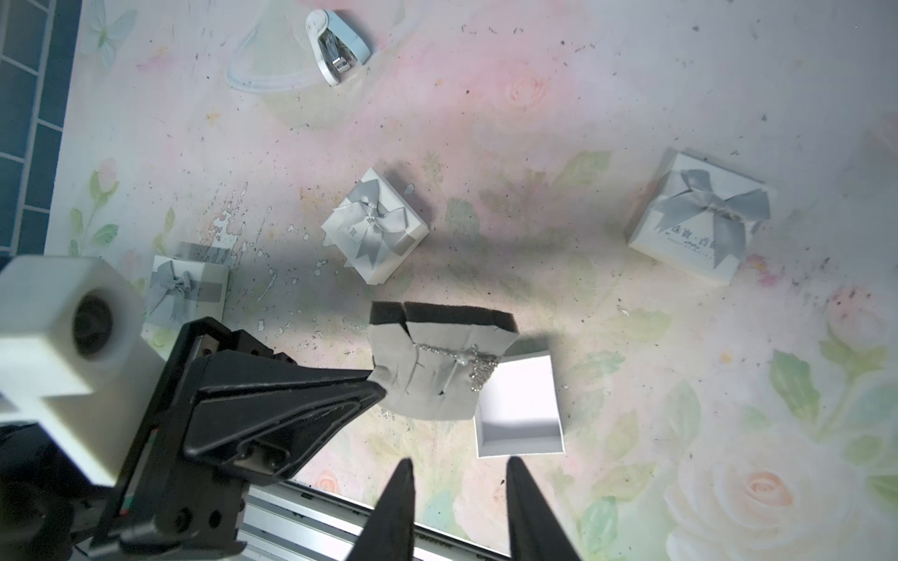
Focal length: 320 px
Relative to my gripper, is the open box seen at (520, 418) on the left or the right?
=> right
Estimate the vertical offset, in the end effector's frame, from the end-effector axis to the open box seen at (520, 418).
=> down: 13.6 centimeters
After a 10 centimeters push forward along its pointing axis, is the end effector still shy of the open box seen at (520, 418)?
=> yes
